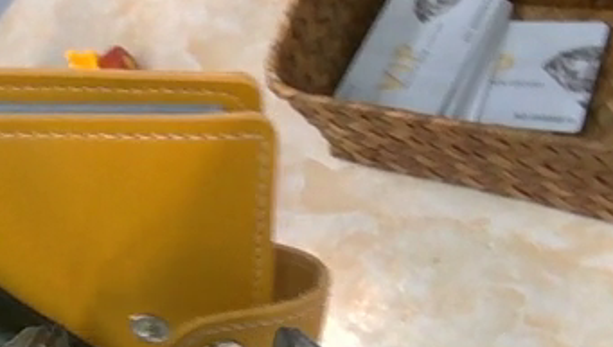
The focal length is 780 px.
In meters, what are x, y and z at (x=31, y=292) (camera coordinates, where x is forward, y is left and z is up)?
(0.153, 0.057, -0.024)

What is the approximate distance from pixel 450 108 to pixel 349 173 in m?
0.06

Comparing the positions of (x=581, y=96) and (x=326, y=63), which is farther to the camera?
(x=326, y=63)

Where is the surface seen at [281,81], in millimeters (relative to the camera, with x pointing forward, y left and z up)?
(340, 12, 39)

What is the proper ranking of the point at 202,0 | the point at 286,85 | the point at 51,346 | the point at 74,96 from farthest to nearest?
the point at 202,0, the point at 286,85, the point at 74,96, the point at 51,346

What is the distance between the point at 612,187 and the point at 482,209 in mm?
75

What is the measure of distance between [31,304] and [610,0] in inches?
11.77

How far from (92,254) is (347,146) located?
23.5cm

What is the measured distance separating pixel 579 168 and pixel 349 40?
0.15 metres

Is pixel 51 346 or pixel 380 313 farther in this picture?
pixel 380 313

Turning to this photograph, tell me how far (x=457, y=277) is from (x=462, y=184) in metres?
0.04

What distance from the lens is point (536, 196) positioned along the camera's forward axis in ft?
1.11

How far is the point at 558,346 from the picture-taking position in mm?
328

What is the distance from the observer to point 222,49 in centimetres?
46.6

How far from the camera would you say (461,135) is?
11.98 inches

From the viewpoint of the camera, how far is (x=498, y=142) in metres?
0.30

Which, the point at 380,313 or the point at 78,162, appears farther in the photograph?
the point at 380,313

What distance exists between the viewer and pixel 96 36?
0.52 m

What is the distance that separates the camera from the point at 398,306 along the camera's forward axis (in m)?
0.36

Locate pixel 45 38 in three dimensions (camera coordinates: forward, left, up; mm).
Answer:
(543, 187, 97)

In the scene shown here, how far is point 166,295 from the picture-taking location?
155mm

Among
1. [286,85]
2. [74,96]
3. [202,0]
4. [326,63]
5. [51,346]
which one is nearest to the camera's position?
[51,346]

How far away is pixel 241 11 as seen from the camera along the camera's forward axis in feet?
1.54
